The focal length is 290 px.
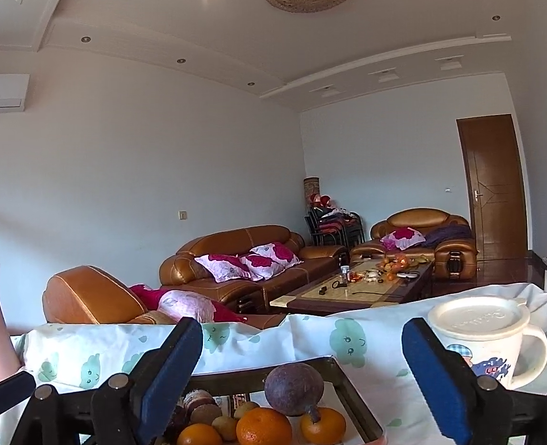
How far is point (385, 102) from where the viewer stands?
4.097 m

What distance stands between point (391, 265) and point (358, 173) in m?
2.693

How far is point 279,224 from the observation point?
4219 mm

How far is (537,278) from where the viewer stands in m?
2.228

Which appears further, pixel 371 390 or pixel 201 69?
pixel 201 69

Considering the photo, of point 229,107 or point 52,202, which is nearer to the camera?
point 52,202

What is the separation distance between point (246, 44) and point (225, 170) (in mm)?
1550

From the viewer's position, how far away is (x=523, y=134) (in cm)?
278.5

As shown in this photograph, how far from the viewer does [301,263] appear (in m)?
3.206

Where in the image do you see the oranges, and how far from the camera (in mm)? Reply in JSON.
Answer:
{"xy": [264, 430], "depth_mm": 190}

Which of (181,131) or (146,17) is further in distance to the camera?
(181,131)

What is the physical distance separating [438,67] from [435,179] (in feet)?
5.419

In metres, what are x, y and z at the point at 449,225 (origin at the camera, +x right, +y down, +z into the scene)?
(2.230, 0.008, 3.251)

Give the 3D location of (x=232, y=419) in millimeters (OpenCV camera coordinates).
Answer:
(-42, 180, 224)

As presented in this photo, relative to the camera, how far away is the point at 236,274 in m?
2.461

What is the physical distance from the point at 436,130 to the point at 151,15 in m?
3.909

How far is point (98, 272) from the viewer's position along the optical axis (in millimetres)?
1321

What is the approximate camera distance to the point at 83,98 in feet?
7.079
